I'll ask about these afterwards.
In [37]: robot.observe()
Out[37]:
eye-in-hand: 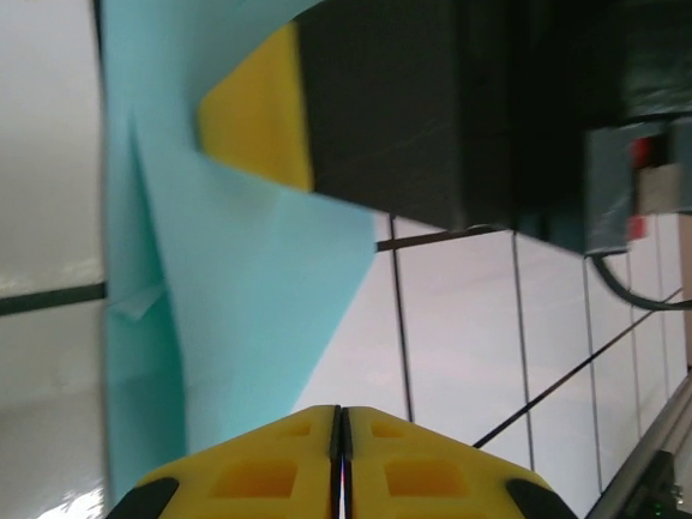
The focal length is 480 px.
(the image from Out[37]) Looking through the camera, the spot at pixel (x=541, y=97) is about 99 mm away.
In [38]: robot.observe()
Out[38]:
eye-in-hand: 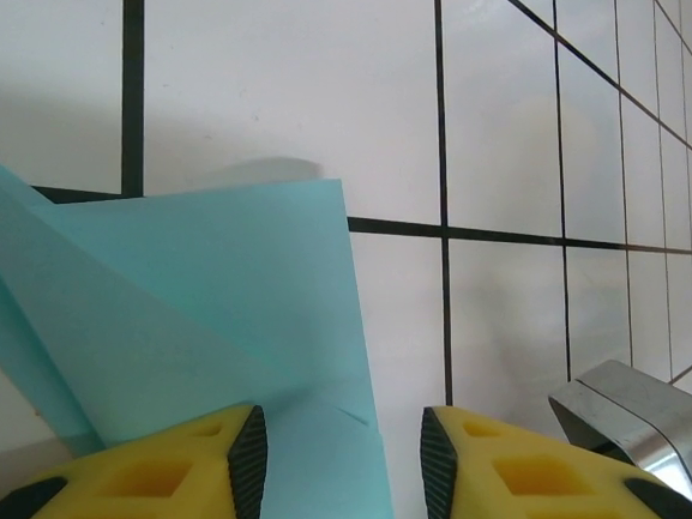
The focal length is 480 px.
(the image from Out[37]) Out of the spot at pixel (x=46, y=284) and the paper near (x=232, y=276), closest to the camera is the spot at pixel (x=46, y=284).
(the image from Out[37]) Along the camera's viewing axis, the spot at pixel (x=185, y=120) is 126 mm out.
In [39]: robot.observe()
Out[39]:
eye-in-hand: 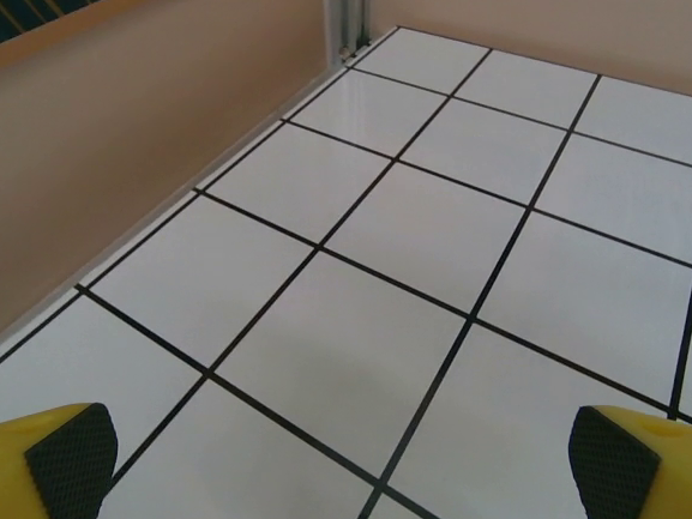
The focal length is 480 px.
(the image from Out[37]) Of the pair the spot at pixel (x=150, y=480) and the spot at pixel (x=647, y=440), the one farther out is the spot at pixel (x=647, y=440).
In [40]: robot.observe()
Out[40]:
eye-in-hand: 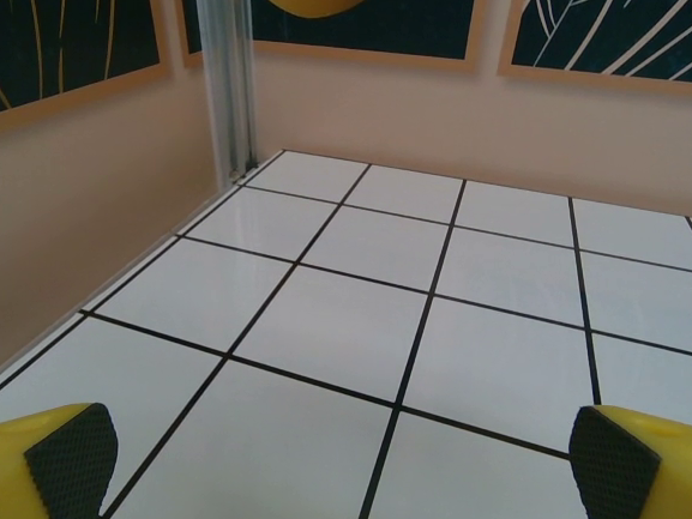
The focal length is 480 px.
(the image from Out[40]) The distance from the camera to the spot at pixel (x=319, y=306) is 312 mm.
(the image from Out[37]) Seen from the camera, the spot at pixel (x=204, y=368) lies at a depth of 129 mm.
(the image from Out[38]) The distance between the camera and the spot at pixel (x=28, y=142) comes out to 74 mm.
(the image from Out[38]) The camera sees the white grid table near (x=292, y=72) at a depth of 112 mm.
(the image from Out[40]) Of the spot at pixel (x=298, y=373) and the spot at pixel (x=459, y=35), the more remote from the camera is the spot at pixel (x=459, y=35).
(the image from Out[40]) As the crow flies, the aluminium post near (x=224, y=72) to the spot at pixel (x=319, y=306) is 285 mm.
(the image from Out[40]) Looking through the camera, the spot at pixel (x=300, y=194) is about 442 mm away.
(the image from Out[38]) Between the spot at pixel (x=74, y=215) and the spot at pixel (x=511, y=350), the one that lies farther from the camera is the spot at pixel (x=511, y=350).
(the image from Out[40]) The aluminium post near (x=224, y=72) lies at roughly 466 mm from the camera.
